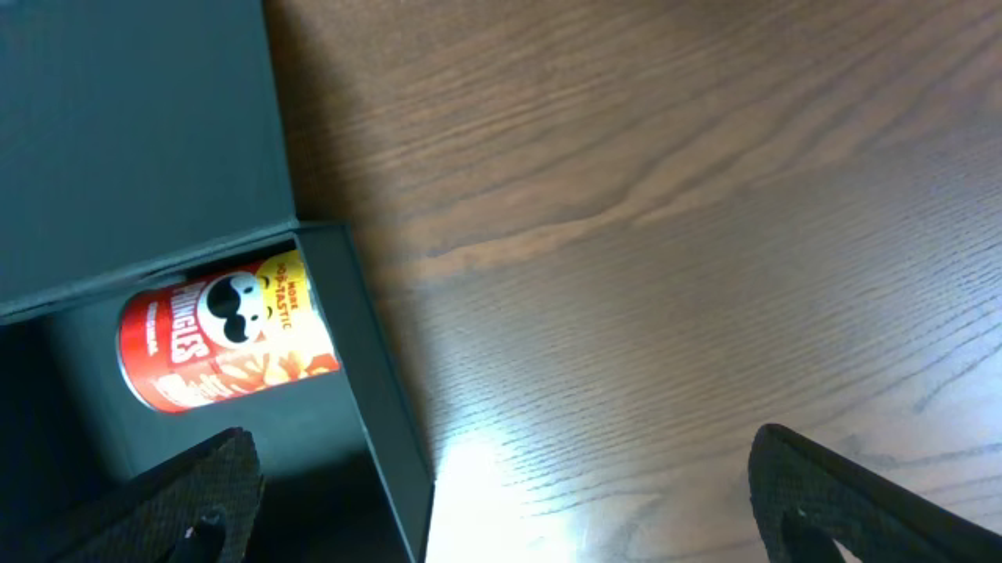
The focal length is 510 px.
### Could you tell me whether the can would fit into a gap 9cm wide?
Yes.

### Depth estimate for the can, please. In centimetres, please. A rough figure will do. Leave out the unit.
24

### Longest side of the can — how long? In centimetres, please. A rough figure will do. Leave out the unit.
10

